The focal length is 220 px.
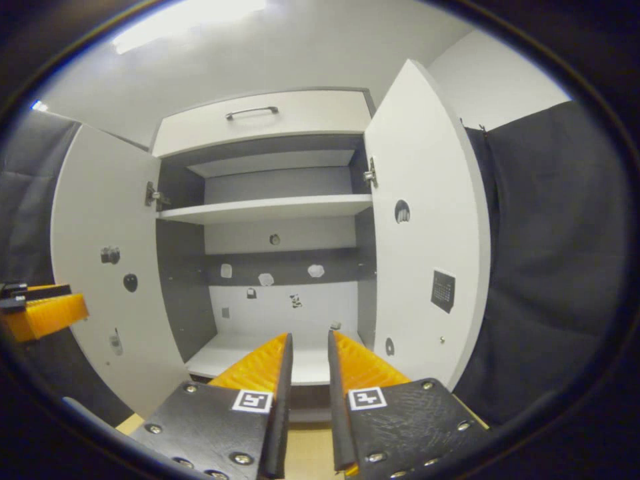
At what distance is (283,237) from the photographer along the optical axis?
661 millimetres

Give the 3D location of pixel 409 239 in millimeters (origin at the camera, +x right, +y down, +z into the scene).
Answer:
(122, -1, 274)

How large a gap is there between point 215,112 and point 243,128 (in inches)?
4.11

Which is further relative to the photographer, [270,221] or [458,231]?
[270,221]

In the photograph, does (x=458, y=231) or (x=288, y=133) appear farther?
(x=288, y=133)

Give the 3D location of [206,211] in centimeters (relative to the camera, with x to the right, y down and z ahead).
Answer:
(-21.0, -6.3, 35.3)

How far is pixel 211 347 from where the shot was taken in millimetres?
538

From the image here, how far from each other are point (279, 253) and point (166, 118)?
0.566m

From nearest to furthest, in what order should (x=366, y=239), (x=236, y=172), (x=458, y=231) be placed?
1. (x=458, y=231)
2. (x=366, y=239)
3. (x=236, y=172)

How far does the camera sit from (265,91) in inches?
14.37

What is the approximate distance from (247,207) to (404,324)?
0.347 m

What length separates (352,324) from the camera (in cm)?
68.5

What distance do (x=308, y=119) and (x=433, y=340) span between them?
1.540 ft

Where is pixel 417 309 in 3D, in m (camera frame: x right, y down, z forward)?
(0.130, 0.102, 0.250)

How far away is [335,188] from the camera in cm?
64.6

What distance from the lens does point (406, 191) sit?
26.6 centimetres

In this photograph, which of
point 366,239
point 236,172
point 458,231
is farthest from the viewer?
point 236,172

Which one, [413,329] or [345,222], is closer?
[413,329]

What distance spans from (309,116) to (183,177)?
14.76 inches

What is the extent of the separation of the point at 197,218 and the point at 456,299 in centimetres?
51.5

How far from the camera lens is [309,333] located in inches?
26.68

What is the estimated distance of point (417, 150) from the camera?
0.214 meters

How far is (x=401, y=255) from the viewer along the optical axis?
301mm
